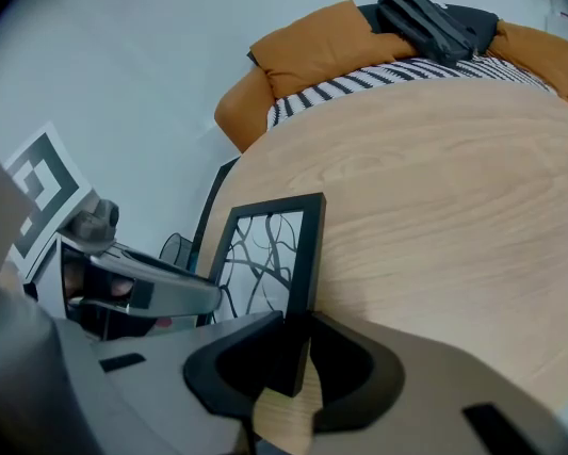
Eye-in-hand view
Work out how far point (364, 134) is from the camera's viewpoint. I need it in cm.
I'd estimate 18 cm.
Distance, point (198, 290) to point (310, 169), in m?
Roughly 0.18 m.
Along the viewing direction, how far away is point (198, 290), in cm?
Around 11 cm.
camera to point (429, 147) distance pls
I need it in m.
That's 0.13 m.
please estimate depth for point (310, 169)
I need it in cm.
Maybe 20 cm.
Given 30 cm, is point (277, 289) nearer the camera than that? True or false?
true
